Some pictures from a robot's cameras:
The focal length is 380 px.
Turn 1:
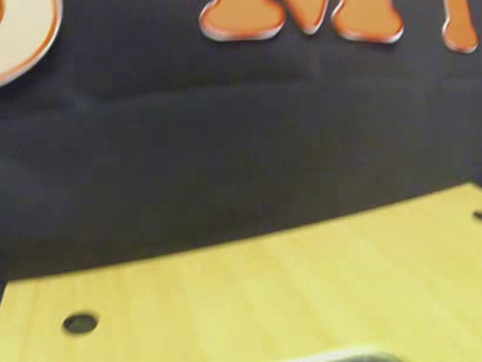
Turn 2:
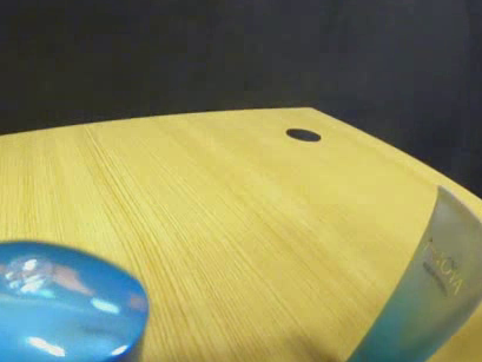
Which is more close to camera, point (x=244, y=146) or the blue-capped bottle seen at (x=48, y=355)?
The blue-capped bottle seen at (x=48, y=355)
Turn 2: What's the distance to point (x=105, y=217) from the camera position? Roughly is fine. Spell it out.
Thirteen inches
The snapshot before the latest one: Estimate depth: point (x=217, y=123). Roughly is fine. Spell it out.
Twenty-two inches
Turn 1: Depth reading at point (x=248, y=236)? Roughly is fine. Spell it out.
Twenty-eight inches
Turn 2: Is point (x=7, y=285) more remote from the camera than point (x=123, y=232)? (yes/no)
No
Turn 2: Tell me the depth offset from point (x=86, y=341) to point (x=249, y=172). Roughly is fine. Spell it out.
Fifteen inches
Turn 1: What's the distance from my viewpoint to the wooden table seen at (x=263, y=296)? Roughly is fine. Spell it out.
Twenty-three inches
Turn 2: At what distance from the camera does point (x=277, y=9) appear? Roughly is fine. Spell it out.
Twenty-four inches
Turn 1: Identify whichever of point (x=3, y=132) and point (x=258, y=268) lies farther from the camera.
Point (x=258, y=268)
